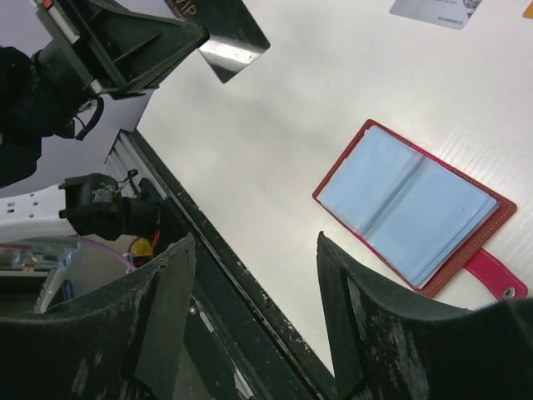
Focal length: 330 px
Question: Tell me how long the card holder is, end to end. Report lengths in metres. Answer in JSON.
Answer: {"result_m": 0.157}

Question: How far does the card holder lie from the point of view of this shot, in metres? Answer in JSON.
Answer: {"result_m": 0.285}

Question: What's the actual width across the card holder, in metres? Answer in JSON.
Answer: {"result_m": 0.100}

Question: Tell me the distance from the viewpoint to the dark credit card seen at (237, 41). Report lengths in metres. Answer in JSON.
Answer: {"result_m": 0.273}

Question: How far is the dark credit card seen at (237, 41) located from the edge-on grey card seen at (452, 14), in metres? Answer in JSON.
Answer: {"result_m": 0.208}

